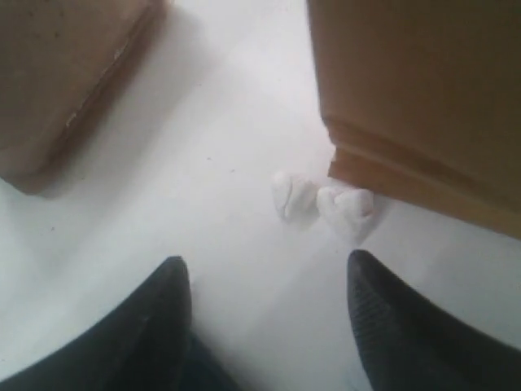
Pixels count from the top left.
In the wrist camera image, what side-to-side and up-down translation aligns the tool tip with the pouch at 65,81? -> left: 8.8 cm and up: 5.1 cm
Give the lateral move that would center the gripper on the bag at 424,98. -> right: 3.4 cm
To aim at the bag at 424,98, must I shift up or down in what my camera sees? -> up
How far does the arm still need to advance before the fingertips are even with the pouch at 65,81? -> 8.6 cm
